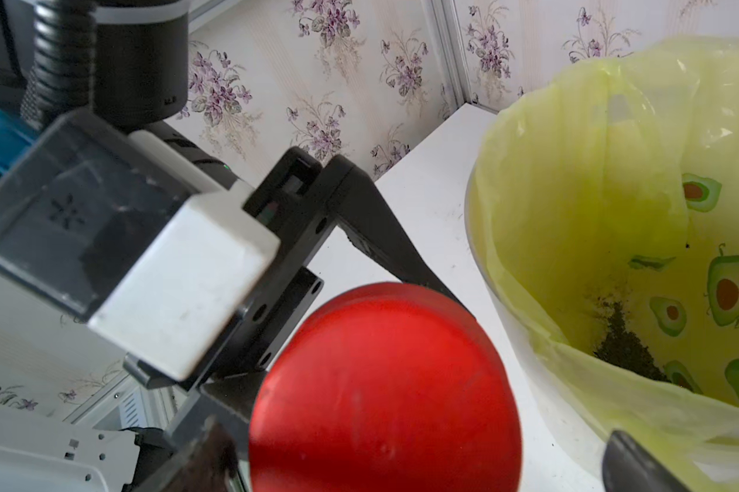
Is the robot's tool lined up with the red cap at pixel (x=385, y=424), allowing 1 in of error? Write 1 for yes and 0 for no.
1

